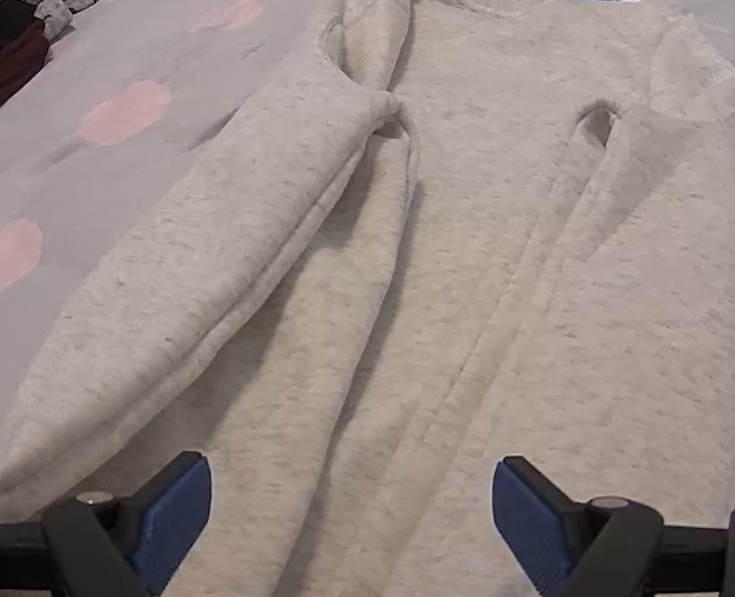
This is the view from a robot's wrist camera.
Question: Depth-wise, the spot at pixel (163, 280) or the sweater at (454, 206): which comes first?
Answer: The spot at pixel (163, 280).

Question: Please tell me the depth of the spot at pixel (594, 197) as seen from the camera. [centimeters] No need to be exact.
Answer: 31 cm.

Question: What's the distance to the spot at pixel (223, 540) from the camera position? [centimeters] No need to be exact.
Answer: 22 cm.

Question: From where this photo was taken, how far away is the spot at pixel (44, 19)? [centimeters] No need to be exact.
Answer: 54 cm.

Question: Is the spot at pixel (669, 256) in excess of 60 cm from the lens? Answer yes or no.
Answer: No.

